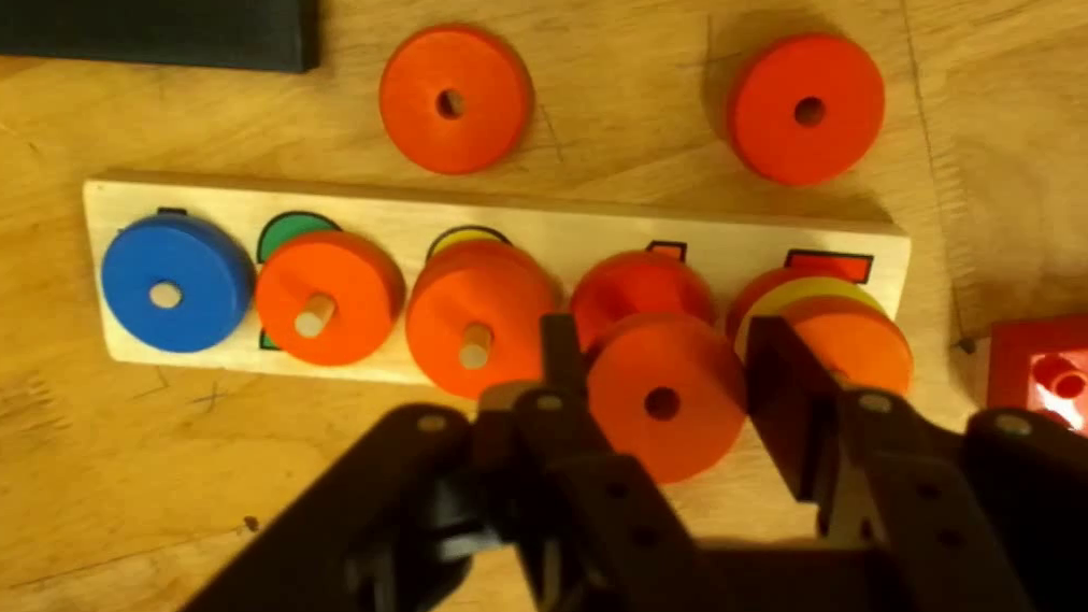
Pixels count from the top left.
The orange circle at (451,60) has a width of 4 cm.
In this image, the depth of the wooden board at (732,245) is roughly 20 cm.
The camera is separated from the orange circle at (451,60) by 19 cm.
